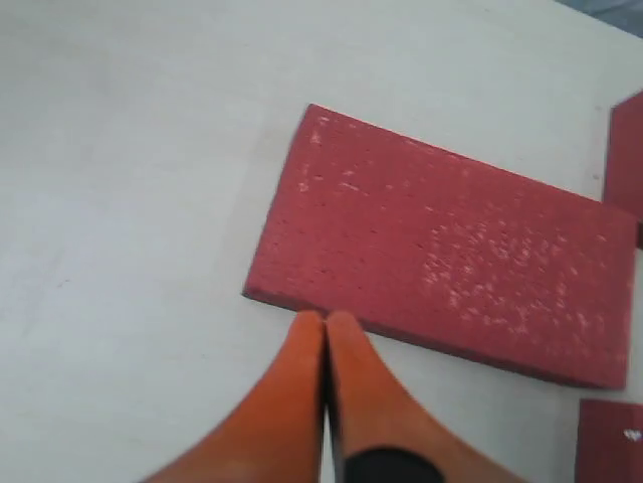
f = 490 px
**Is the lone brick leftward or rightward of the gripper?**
Right.

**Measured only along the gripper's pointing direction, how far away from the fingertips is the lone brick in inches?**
6.8 inches.

